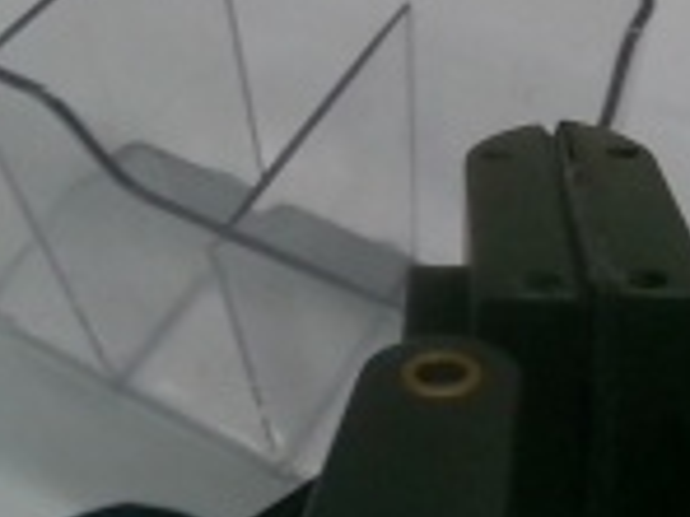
**Question:** How far does the camera sit from the spot at column 212, row 319? A rough figure will do.
**Answer:** approximately 17 cm

**Question:** What's the camera's distance to the spot at column 179, row 225? A rough figure will do.
**Answer:** approximately 15 cm

**Question:** Need depth of the spot at column 58, row 207 from the camera. A rough figure will do.
**Answer:** approximately 17 cm

**Question:** Checking: how far is the spot at column 212, row 319 from the spot at column 557, row 67? A rough figure will do.
**Answer:** approximately 7 cm

**Question:** how far the spot at column 310, row 39 from the spot at column 58, row 207
A rough figure will do.
**Answer:** approximately 6 cm

**Question:** quick q: the spot at column 561, row 500 under 10 cm from the cam?
**Answer:** yes

**Question:** how much behind the spot at column 557, row 67 is the spot at column 310, row 39
A rough figure will do.
**Answer:** approximately 3 cm

**Question:** I want to know how far the spot at column 347, row 30 is from the camera. A rough figure will do.
**Answer:** approximately 19 cm

